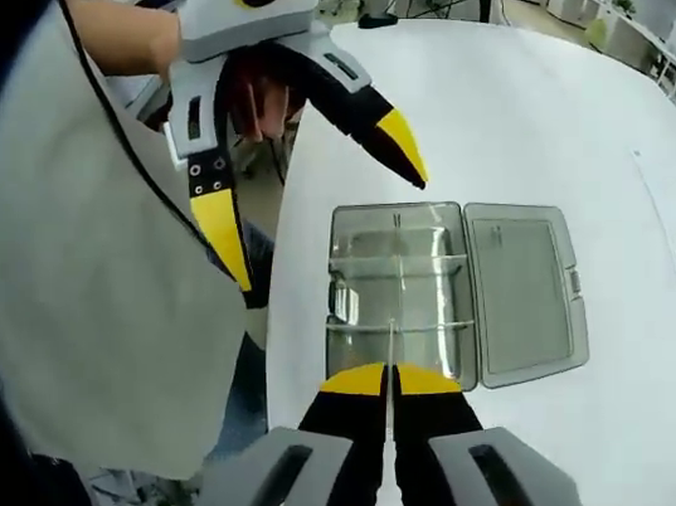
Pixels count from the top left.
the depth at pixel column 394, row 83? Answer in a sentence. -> The depth of pixel column 394, row 83 is 36.4 centimeters.
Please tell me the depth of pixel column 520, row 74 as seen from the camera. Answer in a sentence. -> Pixel column 520, row 74 lies at roughly 32.6 centimeters from the camera.
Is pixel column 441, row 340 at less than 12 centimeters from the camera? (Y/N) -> N
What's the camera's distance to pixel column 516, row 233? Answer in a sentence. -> The depth of pixel column 516, row 233 is 21.6 centimeters.
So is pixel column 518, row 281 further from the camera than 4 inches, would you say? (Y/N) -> Y
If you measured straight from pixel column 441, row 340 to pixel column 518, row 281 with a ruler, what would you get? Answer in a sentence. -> The actual distance between pixel column 441, row 340 and pixel column 518, row 281 is close to 9.2 centimeters.
